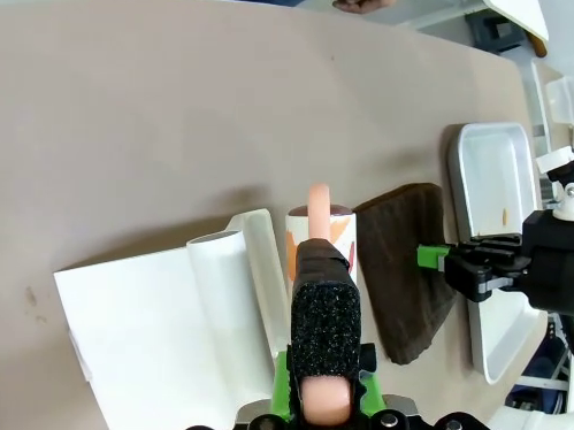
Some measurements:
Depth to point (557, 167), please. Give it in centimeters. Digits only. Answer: 29.8
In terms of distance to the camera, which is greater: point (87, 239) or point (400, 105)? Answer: point (400, 105)
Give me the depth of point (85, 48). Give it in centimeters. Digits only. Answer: 22.4
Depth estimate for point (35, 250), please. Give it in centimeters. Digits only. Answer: 20.4
